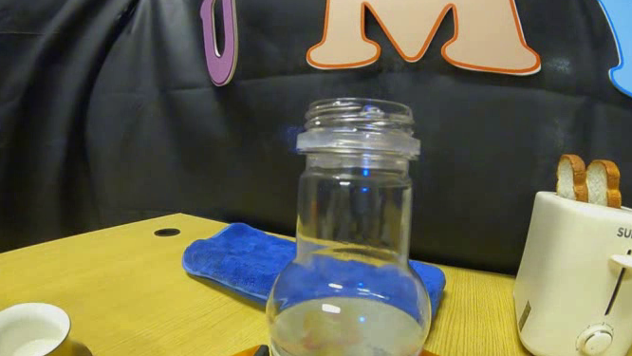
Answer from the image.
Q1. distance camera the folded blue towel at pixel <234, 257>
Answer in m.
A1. 0.366 m

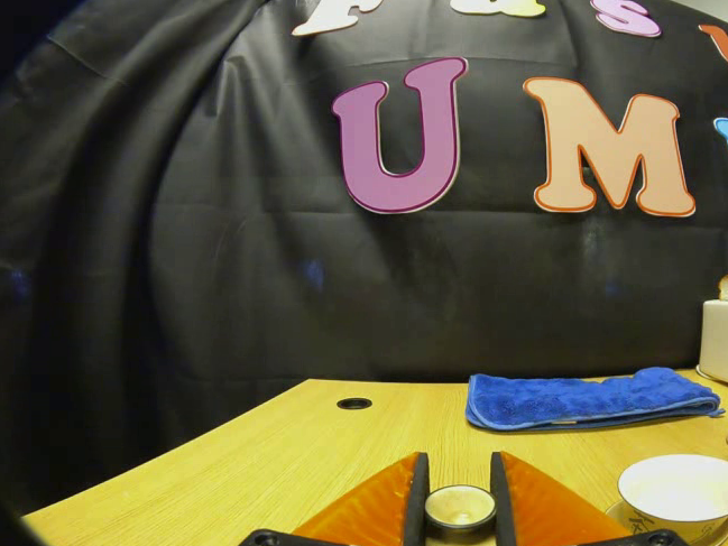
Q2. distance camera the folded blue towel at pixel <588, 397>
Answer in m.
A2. 0.362 m

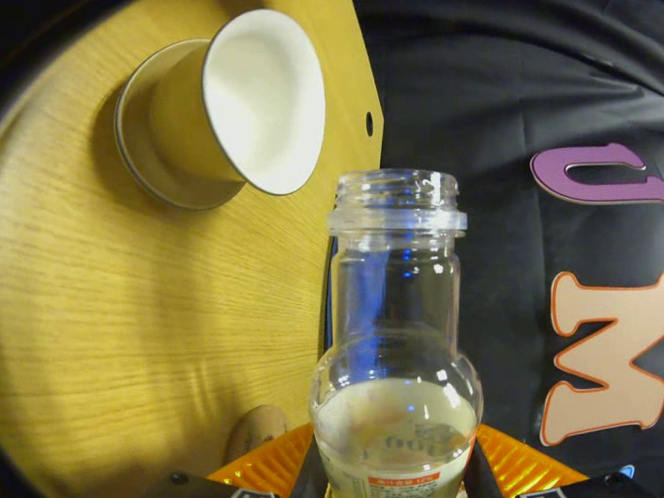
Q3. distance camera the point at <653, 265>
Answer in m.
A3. 0.330 m

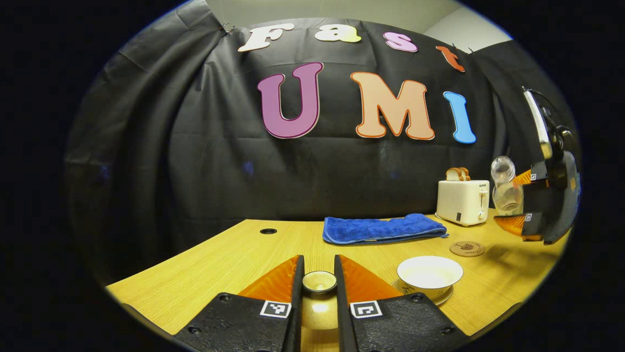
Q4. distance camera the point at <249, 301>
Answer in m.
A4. 0.064 m

